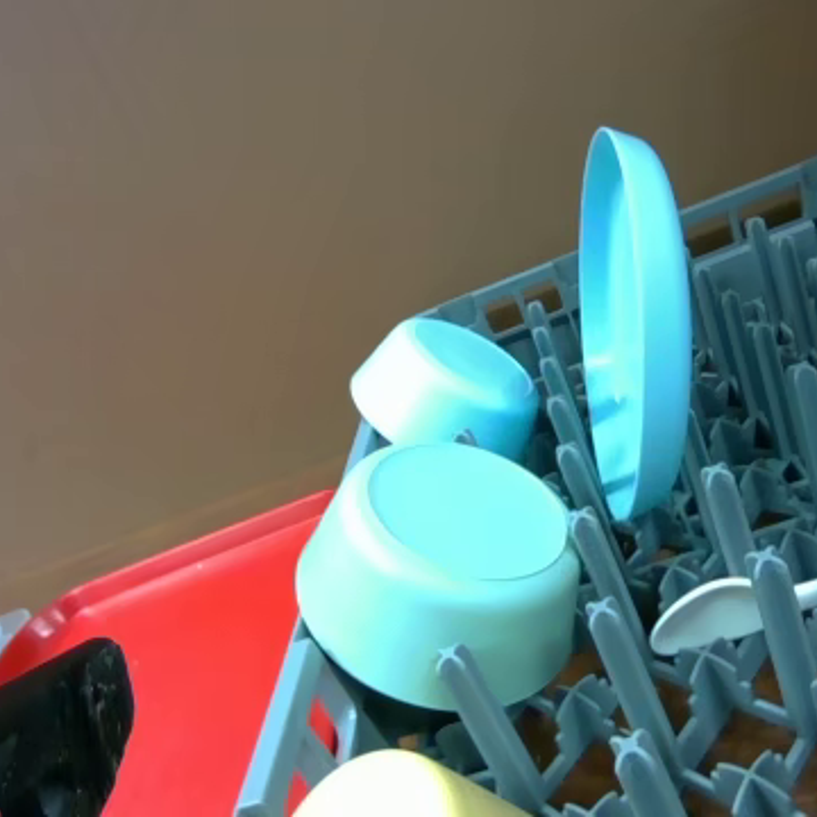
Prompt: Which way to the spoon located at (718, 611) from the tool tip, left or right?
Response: right

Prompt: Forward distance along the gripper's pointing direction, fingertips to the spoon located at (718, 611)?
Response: roughly 6.1 in

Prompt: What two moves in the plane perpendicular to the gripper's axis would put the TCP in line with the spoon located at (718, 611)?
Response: right by 3.6 in and down by 4.7 in

